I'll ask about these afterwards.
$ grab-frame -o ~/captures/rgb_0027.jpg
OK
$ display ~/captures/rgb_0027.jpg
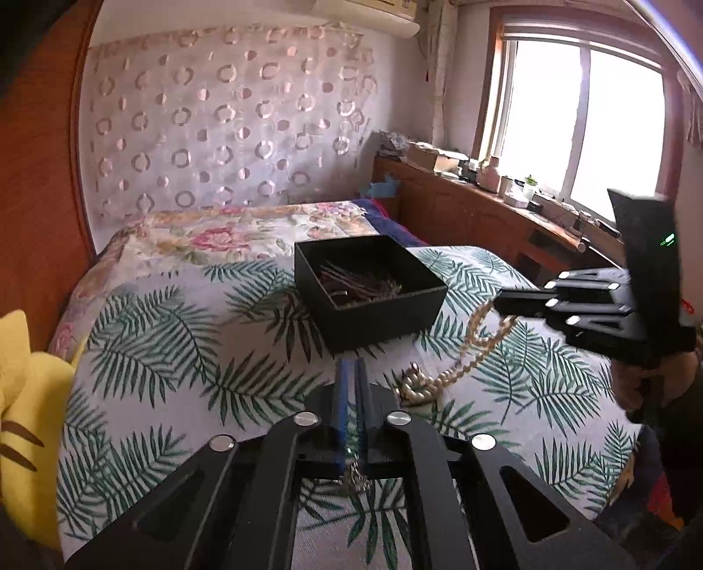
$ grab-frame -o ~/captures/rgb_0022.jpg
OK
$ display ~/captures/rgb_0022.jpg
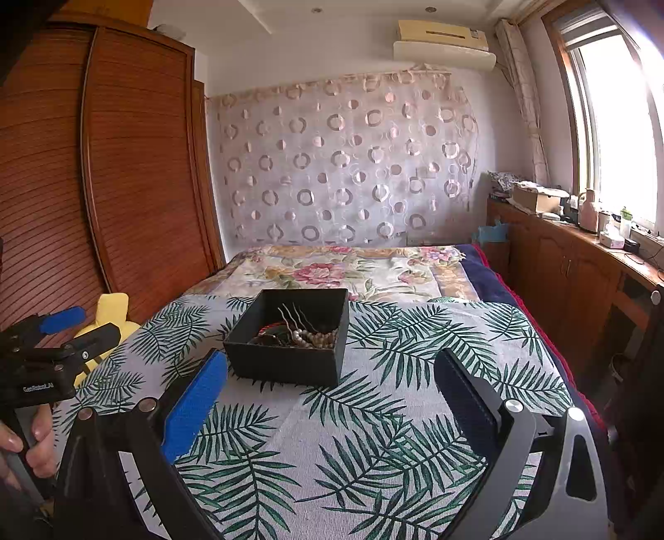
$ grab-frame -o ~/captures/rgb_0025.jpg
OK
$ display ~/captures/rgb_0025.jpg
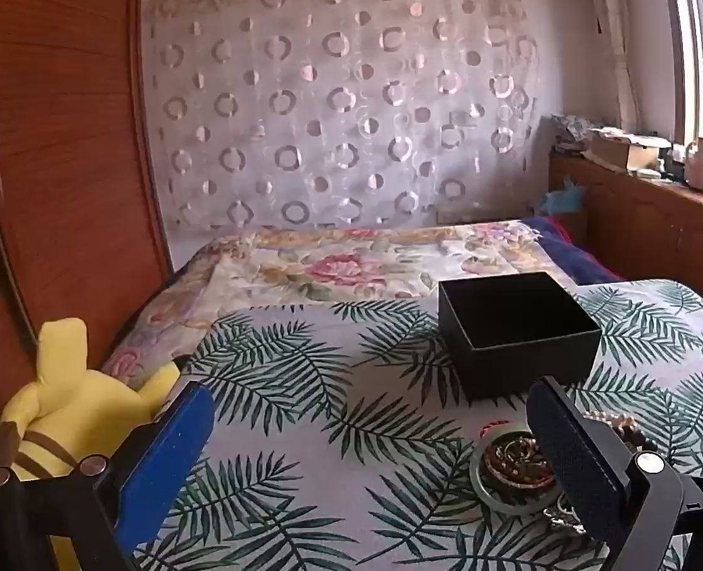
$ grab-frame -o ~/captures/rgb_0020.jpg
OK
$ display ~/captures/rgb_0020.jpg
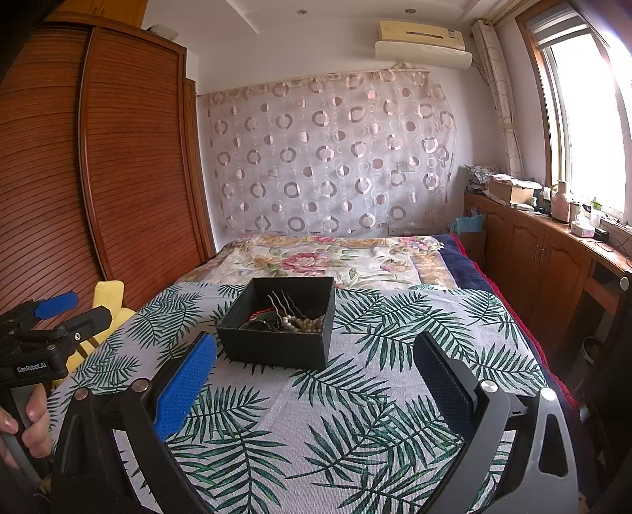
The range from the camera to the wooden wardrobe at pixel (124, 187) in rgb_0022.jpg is 729 mm.
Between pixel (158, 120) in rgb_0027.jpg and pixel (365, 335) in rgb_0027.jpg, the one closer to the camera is pixel (365, 335) in rgb_0027.jpg.
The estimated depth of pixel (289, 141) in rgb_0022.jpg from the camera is 1919 mm.
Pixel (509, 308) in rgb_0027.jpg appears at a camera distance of 180 mm.
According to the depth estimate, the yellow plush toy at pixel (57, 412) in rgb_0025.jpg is 422 mm from the camera.
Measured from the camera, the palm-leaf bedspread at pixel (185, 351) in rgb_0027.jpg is 223 mm away.
